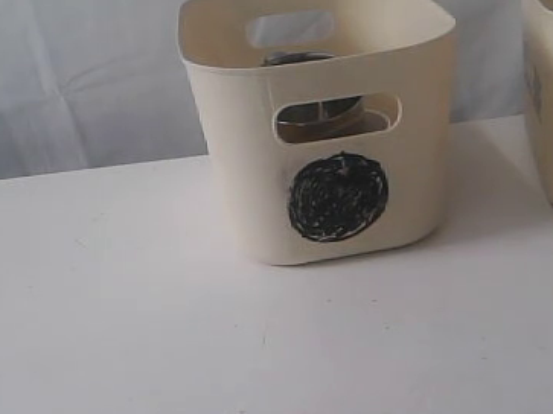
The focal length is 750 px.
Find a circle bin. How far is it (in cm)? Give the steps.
Pixel: (360, 189)
Edge pixels: (206, 135), (449, 100)
Apparent size = √((449 − 206)² + (135 − 100)²) = 246 px
True size ≈ 15.7 cm
Depth = focal length × true size / apparent size = 750 × 15.7 / 246 = 47.9 cm
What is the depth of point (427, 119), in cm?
47.7
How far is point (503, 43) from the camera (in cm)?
75.2
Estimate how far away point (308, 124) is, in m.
0.47
